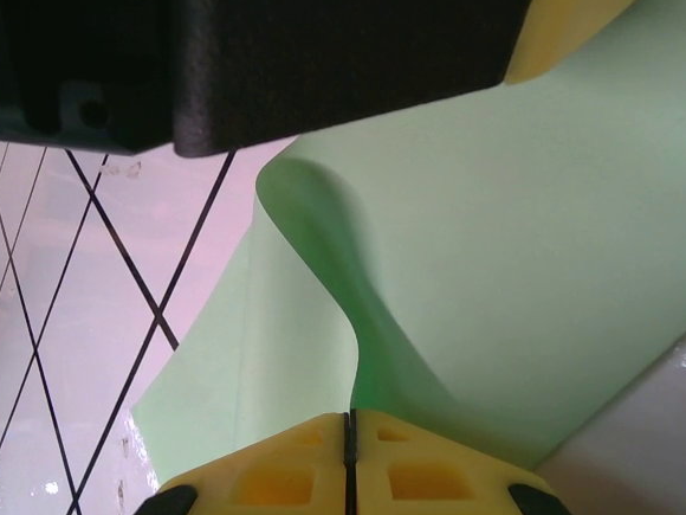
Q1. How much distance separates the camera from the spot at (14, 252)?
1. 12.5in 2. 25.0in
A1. 1

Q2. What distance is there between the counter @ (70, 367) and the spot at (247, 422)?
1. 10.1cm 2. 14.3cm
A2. 2

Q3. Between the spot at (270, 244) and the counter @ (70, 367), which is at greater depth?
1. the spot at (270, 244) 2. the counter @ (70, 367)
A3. 2

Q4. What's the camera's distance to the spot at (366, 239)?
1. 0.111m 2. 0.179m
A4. 1

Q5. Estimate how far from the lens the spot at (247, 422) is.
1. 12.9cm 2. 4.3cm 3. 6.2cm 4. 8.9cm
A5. 1

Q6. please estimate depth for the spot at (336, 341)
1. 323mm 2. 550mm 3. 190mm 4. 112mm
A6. 4

